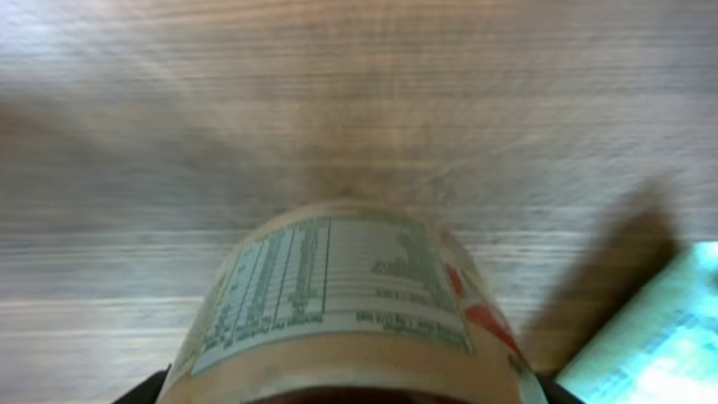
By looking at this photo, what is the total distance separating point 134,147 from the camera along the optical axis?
0.14m

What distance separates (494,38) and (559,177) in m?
0.05

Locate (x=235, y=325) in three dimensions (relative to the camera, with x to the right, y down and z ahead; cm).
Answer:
(-2.0, 2.0, 7.4)

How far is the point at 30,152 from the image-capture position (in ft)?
0.45

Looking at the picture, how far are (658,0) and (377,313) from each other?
4.53 inches

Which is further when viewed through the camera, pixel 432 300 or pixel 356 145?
pixel 356 145

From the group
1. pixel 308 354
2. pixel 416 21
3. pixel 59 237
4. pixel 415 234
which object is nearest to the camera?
pixel 308 354

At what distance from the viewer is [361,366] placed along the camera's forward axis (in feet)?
0.20

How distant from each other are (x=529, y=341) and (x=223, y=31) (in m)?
0.14

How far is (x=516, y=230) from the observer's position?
0.491 ft

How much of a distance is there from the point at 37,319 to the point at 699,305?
210 mm

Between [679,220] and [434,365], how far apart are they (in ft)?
0.41

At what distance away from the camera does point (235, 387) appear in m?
0.06

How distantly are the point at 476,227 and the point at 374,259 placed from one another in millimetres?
74

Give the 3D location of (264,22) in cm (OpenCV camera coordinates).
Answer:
(-2.5, -4.7, 12.5)

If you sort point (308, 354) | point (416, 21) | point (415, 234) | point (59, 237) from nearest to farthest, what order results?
point (308, 354)
point (415, 234)
point (416, 21)
point (59, 237)

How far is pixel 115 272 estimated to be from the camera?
153mm

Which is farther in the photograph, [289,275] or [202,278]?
[202,278]

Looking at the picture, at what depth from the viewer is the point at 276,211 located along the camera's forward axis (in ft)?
0.48

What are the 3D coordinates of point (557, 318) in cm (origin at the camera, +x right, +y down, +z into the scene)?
(6.8, 4.0, 16.3)

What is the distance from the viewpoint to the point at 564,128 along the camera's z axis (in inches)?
5.40

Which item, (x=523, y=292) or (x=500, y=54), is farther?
(x=523, y=292)

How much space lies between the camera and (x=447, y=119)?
0.445ft
